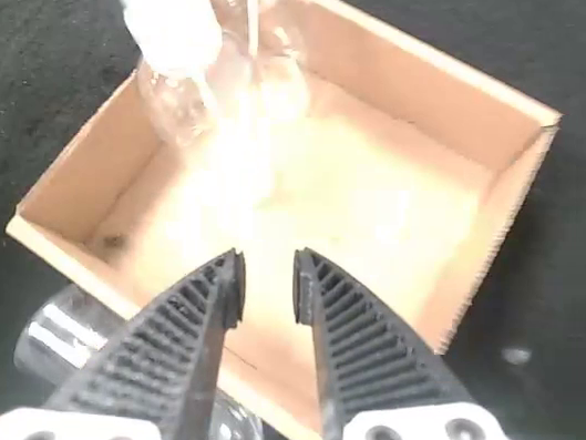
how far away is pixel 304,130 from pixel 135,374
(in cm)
17.6 centimeters
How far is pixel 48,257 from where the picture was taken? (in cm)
18.4 centimeters
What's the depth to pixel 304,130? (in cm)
24.7 centimeters
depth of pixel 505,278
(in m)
0.223 meters
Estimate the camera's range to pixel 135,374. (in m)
0.090 meters
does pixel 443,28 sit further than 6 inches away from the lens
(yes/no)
Yes
